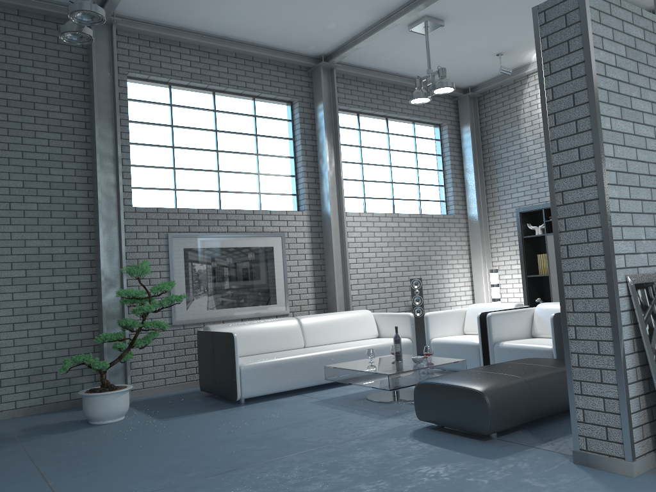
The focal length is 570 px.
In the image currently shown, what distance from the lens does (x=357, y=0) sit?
6005mm

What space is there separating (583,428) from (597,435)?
7 cm

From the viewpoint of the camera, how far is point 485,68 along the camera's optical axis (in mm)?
8208

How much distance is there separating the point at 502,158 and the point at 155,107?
5213mm

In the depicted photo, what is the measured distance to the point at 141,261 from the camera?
19.9 ft

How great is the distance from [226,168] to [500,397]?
15.0 feet

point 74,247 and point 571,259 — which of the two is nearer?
point 571,259

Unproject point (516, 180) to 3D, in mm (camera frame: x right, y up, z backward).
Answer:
(2854, 993, -8593)

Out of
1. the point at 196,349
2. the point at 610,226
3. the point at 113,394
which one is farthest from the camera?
the point at 196,349

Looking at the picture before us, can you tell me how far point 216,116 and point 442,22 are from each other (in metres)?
2.90

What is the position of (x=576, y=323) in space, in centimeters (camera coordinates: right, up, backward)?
(131, -41, -300)

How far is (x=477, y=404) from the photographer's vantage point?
350 centimetres

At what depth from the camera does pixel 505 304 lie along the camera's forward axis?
6.18 m

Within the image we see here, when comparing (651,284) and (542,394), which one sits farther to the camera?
(542,394)

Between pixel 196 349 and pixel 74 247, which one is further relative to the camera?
pixel 196 349

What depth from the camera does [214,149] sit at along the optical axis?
691cm

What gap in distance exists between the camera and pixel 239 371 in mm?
5112

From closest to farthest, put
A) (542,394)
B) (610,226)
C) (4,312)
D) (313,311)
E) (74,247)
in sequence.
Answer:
(610,226)
(542,394)
(4,312)
(74,247)
(313,311)

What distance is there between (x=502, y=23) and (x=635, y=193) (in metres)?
4.44

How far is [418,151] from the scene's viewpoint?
8.91 m

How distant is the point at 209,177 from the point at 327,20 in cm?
227

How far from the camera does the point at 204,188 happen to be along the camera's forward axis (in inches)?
267

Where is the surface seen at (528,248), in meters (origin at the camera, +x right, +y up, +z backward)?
(2.79, -0.03, -7.89)
